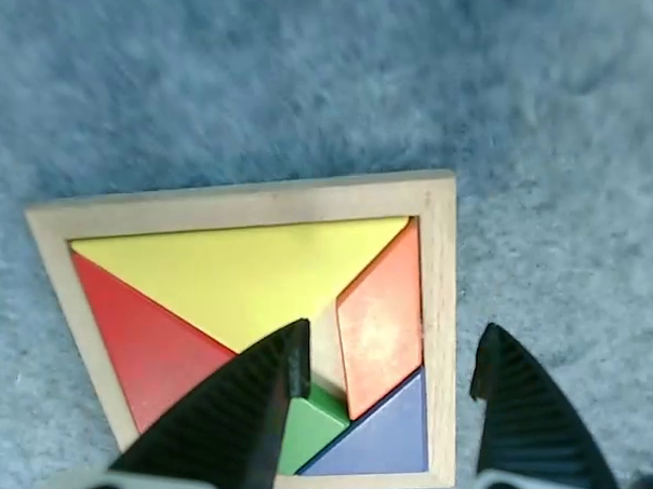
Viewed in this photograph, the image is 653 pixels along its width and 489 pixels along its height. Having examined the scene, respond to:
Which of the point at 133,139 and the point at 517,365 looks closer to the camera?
the point at 517,365

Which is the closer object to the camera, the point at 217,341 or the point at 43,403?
the point at 217,341

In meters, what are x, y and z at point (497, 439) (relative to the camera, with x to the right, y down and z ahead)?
(0.030, 0.034, 0.085)

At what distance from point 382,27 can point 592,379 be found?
0.434ft

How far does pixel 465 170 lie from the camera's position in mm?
134

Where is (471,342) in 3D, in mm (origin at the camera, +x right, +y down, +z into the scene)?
(48, 33, 160)

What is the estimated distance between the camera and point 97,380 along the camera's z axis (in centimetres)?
16.6

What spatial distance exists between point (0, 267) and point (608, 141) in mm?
184

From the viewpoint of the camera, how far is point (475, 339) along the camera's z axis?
15.9 centimetres

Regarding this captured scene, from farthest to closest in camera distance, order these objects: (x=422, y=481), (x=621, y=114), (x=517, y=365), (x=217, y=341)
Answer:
(x=422, y=481)
(x=217, y=341)
(x=621, y=114)
(x=517, y=365)

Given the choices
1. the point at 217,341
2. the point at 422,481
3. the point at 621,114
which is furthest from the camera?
the point at 422,481

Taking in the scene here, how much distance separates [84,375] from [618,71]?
19.1 cm

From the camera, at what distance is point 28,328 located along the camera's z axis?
169 mm

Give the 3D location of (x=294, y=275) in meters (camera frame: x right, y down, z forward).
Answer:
(-0.009, 0.009, 0.142)

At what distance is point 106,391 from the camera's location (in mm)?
168

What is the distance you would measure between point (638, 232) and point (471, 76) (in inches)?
2.69

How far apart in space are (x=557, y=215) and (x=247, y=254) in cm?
9.0

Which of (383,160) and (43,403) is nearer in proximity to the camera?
(383,160)

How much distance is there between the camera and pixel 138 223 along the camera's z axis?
13.9 cm

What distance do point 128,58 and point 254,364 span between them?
0.09 metres

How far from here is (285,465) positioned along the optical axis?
0.581 ft

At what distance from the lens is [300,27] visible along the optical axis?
0.12 meters

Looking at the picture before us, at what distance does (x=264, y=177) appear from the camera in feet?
0.46
